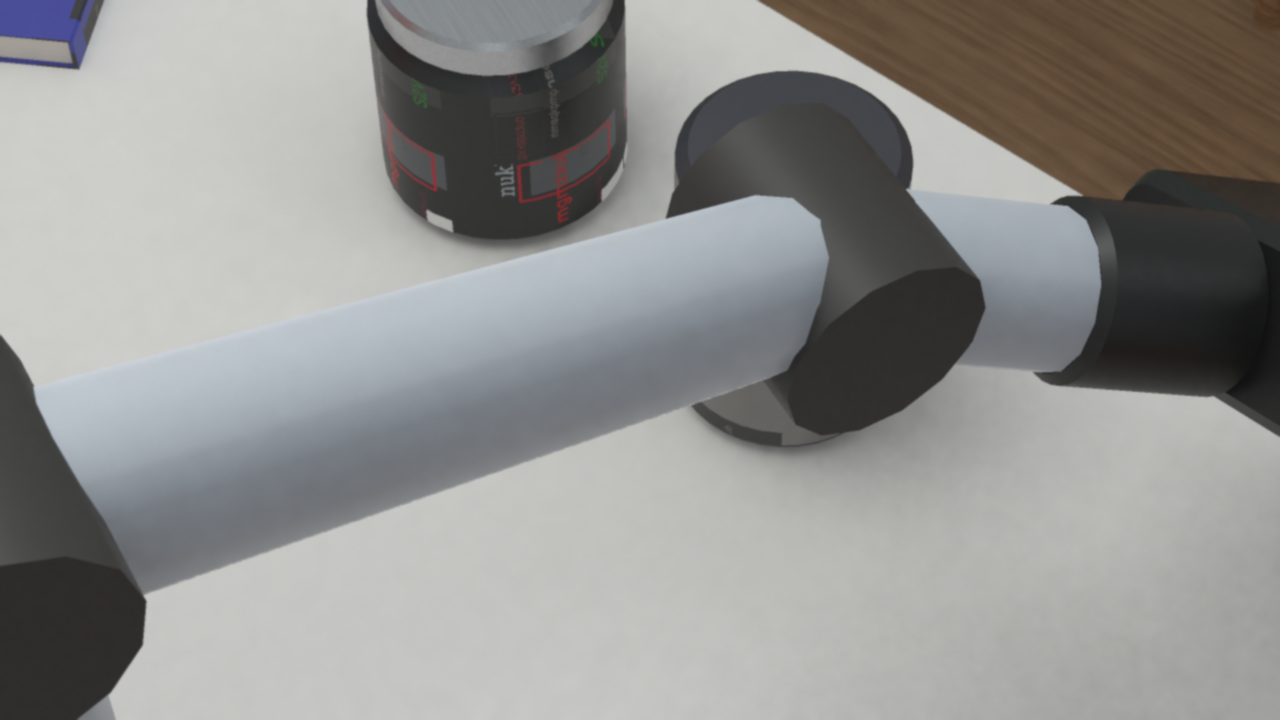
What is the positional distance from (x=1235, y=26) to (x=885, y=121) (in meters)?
1.28

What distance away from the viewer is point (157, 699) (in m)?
0.85

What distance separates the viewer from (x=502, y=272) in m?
0.61

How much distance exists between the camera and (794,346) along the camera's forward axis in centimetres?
66.3

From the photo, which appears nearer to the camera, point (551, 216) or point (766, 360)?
point (766, 360)

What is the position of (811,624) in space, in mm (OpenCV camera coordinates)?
(54, 84, 864)

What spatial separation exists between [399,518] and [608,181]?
0.497 ft

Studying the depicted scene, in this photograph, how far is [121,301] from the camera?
947 millimetres

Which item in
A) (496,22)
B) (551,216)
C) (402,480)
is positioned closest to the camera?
(402,480)

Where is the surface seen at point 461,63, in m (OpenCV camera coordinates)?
(-0.058, -0.097, 0.892)

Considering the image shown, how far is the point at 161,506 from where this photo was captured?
513mm

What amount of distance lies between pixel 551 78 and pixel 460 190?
0.198 ft

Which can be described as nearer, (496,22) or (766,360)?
(766,360)

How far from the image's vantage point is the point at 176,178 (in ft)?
3.22

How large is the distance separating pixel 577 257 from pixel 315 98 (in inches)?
16.00

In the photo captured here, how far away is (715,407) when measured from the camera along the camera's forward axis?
0.90m

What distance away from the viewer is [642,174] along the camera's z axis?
3.220 ft

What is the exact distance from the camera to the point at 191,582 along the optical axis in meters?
0.88

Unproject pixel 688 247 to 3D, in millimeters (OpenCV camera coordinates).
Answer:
(11, -26, 641)

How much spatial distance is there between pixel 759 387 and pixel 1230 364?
191 mm

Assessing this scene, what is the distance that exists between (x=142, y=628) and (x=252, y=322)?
0.45m

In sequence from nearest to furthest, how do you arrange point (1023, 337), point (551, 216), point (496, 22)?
point (1023, 337) < point (496, 22) < point (551, 216)
